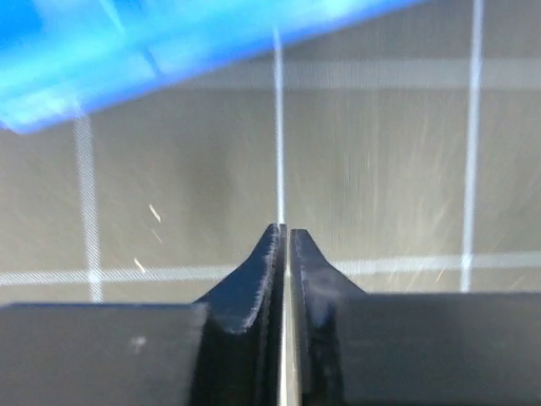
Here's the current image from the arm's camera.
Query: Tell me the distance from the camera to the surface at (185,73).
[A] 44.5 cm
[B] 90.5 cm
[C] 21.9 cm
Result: [C]
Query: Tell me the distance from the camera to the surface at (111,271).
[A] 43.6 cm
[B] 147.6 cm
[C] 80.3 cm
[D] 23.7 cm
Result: [D]
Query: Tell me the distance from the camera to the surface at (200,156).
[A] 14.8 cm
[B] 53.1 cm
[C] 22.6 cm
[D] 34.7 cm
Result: [C]
